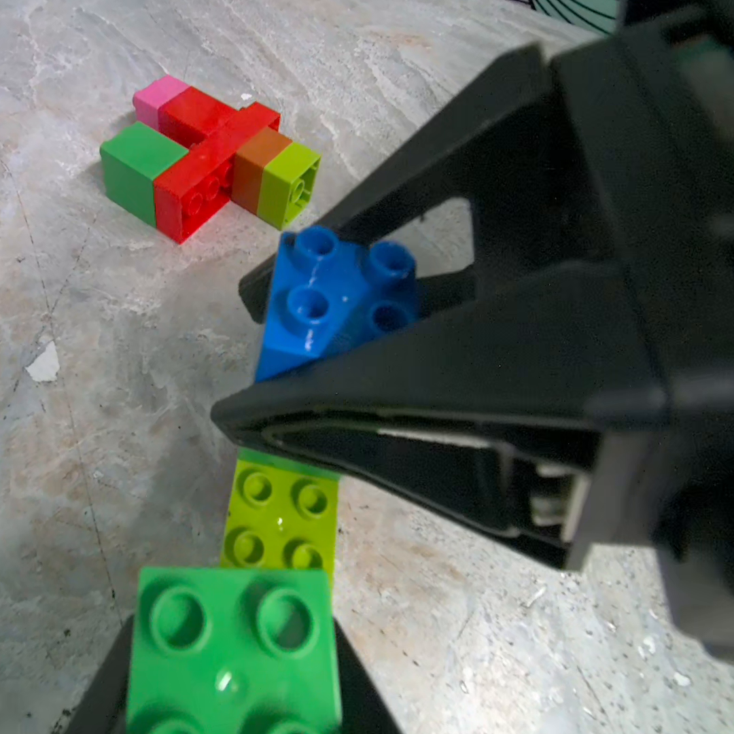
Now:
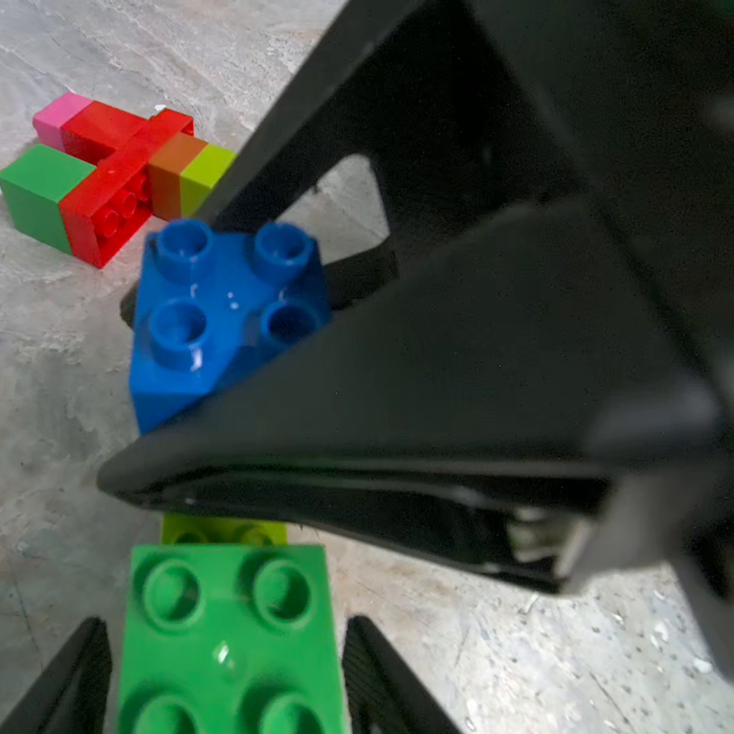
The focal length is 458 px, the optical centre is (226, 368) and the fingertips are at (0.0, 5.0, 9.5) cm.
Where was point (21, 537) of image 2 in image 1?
[97, 467]
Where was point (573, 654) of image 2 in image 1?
[564, 648]
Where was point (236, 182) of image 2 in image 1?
[359, 203]
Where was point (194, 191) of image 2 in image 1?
[275, 186]
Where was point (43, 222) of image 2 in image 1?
[134, 195]
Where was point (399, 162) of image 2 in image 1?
[493, 209]
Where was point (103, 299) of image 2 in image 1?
[180, 272]
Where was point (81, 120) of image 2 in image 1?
[178, 104]
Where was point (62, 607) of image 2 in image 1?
[127, 530]
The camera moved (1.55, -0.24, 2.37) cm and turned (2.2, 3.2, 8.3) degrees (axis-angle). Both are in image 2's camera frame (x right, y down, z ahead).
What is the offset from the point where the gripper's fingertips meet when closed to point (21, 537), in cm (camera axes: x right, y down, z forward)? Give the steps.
Same point in image 1: (97, 467)
Lens distortion: small
Without the rotation = (97, 467) rotated by (-2.2, -3.2, -8.3) degrees = (85, 507)
Disparity in x = 85 - 21 = 64 px
Pixels from centre = 85 - 226 = -141 px
Depth = (focal length · move right - pixels from centre · move ahead) / disparity = (458 · 1.55 - (-141) · 2.37) / 64 = (709.9 - (-334.17)) / 64 = 1044.07 / 64 = 16.3 cm
Right of the camera ≈ -7.2 cm
Down from the camera ≈ 5.6 cm
From the fingertips = (right, down, depth) - fingertips = (-7.2, 5.6, 16.3) - (0.0, 5.0, 9.5) = (-7.2, 0.6, 6.8) cm
If I closed now, would that point be between the fingertips? no
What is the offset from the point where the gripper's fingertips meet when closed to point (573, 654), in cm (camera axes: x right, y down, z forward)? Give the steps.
Same point in image 1: (564, 648)
Lens distortion: small
Without the rotation = (564, 648) rotated by (-2.2, -3.2, -8.3) degrees = (570, 611)
Disparity in y = 611 - 654 = -43 px
Pixels from centre = 611 - 368 = 243 px
Depth = (focal length · move down - pixels from centre · move ahead) / disparity = (458 · (-0.24) - 243 · 2.37) / (-43) = (-109.92 - 575.91) / (-43) = -685.83 / (-43) = 15.9 cm
Right of the camera ≈ 12.1 cm
Down from the camera ≈ 9.3 cm
From the fingertips = (right, down, depth) - fingertips = (12.1, 9.3, 15.9) - (0.0, 5.0, 9.5) = (12.1, 4.3, 6.4) cm
If I closed now, would that point be between the fingertips? no
